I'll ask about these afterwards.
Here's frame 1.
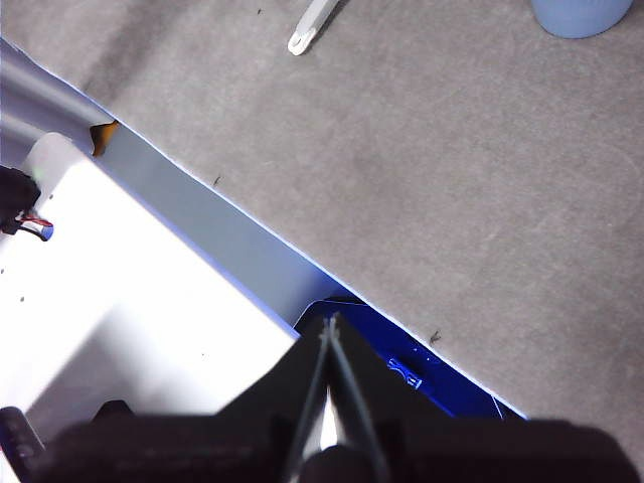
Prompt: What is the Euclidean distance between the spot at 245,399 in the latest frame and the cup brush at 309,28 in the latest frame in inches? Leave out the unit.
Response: 13.8

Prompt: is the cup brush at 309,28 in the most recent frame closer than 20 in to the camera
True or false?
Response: True

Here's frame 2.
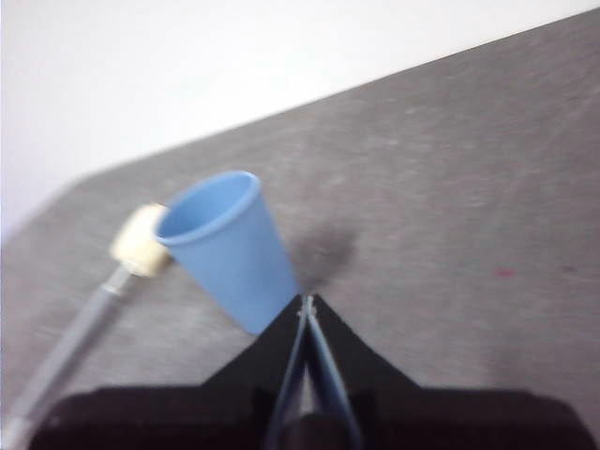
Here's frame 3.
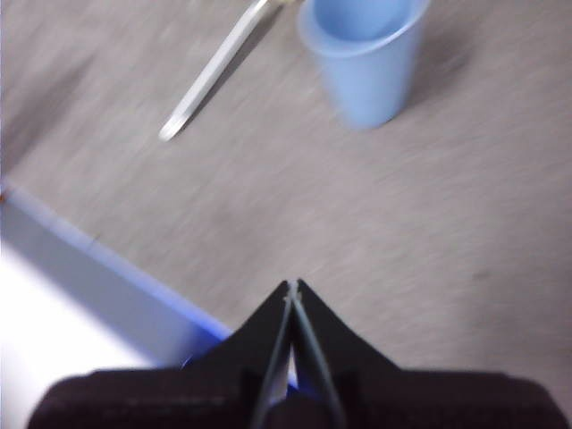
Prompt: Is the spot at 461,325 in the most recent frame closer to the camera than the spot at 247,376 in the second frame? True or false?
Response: False

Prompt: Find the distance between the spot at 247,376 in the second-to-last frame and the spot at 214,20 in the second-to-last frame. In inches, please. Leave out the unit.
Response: 30.1

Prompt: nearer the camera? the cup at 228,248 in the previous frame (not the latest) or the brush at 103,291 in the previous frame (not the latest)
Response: cup

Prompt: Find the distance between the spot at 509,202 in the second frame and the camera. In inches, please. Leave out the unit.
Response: 13.2

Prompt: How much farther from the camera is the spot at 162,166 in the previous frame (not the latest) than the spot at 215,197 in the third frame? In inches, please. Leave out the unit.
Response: 17.4

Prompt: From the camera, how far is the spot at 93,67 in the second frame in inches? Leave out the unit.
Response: 33.1

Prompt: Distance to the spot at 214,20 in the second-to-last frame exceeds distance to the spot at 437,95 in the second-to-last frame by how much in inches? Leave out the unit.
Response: 6.3

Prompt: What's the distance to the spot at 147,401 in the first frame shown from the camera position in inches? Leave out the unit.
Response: 14.7

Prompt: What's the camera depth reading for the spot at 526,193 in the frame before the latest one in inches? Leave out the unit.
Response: 13.2

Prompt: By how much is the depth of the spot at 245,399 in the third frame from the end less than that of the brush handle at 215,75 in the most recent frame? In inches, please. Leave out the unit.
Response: 14.4

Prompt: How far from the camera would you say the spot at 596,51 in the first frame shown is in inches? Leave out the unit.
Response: 11.2

